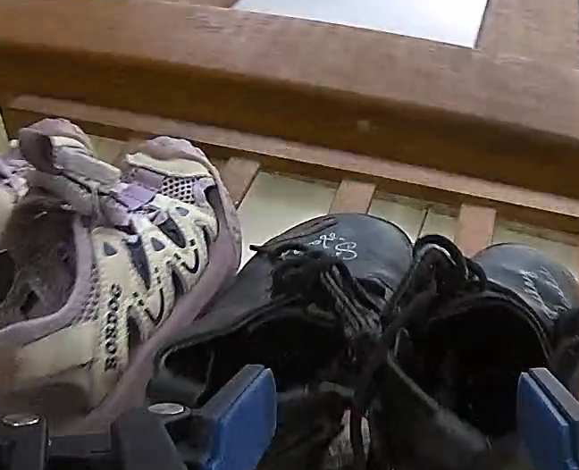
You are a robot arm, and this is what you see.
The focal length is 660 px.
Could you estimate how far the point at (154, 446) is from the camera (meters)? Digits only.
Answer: 0.09
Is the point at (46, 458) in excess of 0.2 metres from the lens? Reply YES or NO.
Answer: NO
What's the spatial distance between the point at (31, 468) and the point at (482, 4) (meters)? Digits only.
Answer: 0.61
